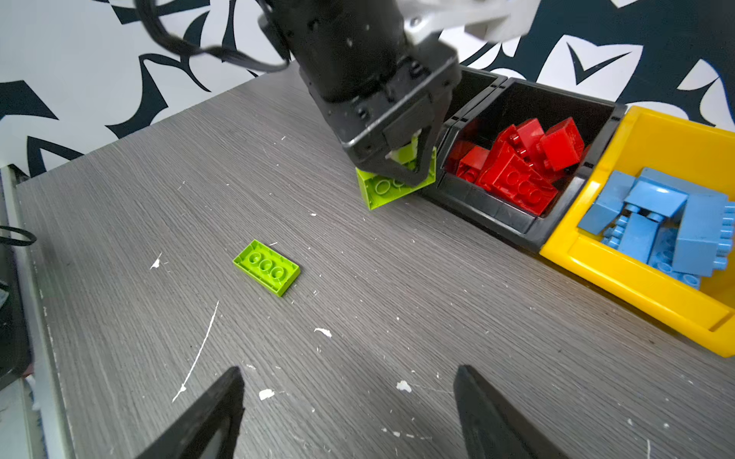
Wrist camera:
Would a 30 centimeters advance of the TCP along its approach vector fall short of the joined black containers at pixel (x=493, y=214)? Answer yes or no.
No.

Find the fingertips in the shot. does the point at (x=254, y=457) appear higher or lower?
Lower.

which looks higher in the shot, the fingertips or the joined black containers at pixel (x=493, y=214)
The joined black containers at pixel (x=493, y=214).

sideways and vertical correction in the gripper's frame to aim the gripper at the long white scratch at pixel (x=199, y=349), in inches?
Left by 5.1 inches, then down by 3.9 inches.

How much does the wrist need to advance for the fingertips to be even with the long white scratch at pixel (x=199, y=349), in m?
Around 0.097 meters.

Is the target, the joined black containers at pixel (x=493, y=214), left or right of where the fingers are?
Right.

